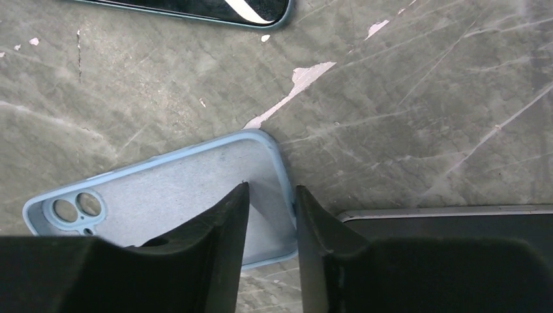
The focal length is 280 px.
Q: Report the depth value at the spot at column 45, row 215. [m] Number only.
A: 0.171
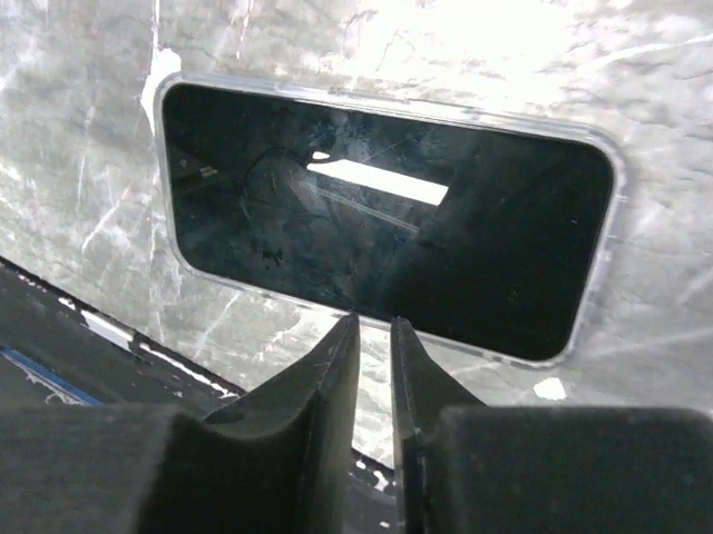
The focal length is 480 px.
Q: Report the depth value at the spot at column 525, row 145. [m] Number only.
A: 0.132
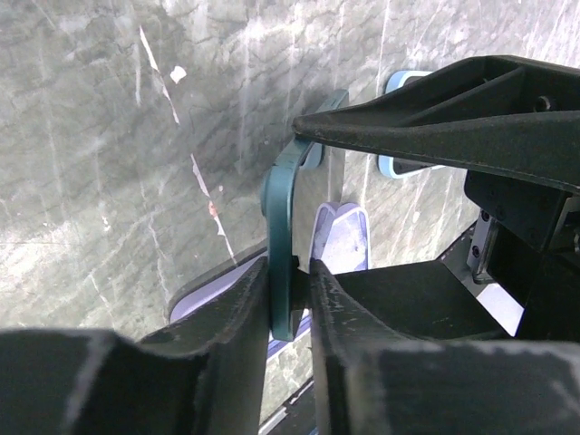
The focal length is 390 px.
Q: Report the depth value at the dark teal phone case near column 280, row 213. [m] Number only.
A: 0.115
